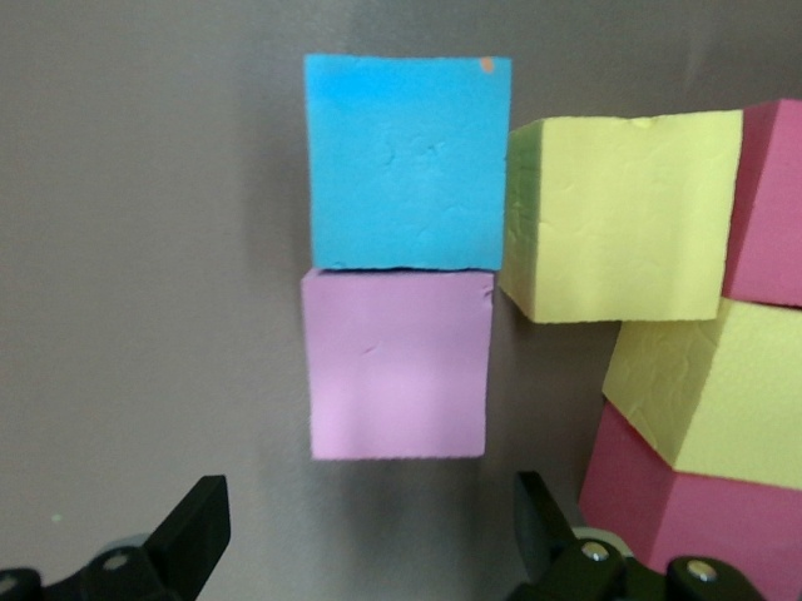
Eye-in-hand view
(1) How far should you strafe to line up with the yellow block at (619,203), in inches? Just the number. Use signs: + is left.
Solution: -2.9
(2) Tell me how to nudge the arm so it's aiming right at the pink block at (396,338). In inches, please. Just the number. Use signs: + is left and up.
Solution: -0.3, 2.0
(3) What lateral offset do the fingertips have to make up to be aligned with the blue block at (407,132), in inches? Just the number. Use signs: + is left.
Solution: -0.5
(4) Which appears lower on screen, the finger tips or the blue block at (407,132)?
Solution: The finger tips.
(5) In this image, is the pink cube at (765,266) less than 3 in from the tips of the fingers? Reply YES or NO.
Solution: NO.
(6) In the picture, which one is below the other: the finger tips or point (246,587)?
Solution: Point (246,587).
